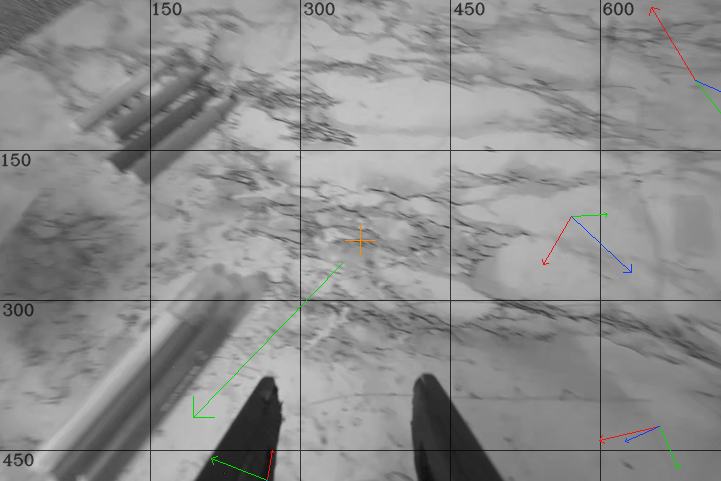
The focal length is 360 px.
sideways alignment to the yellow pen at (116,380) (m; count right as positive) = -0.142
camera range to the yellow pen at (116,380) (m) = 0.216
